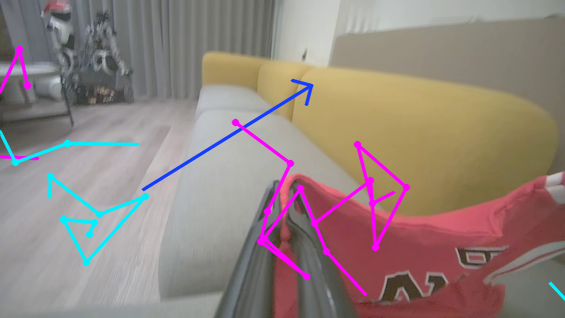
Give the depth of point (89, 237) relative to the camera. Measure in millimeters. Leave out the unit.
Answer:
787
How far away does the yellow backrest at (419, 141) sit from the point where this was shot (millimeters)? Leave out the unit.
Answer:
550
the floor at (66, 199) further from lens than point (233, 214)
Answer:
Yes
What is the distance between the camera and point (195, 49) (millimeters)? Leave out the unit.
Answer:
2962
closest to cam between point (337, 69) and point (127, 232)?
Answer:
point (127, 232)
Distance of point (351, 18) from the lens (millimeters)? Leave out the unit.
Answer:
1472
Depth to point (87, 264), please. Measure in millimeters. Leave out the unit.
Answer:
694
